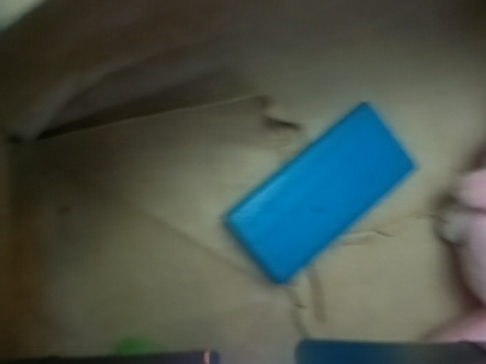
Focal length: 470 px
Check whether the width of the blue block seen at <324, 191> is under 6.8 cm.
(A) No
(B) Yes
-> B
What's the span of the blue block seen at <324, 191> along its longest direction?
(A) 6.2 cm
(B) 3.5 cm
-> A
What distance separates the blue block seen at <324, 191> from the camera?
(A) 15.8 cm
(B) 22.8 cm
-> A
